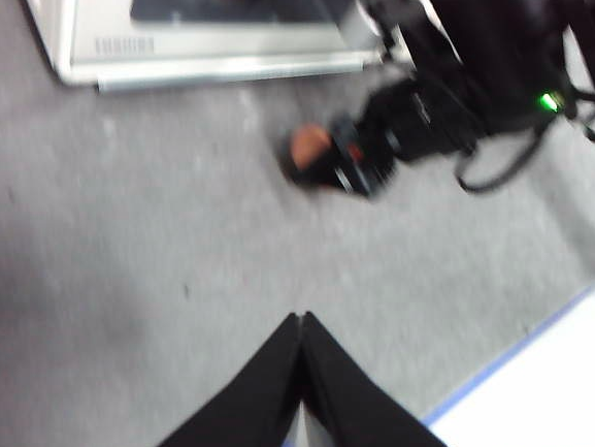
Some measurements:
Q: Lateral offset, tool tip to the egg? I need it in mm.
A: Right by 7 millimeters.
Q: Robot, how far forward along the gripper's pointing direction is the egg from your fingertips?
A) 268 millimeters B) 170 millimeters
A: A
